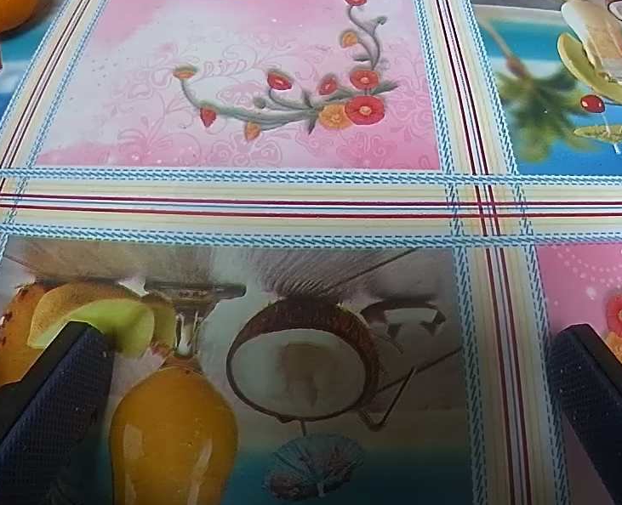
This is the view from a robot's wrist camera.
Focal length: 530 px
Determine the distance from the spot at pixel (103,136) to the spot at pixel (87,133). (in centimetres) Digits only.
0.6
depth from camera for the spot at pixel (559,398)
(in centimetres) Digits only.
10.4
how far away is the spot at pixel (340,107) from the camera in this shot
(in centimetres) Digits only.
15.0
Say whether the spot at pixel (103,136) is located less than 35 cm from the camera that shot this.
Yes.
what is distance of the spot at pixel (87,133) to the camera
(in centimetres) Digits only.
14.8
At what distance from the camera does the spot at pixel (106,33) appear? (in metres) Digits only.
0.170
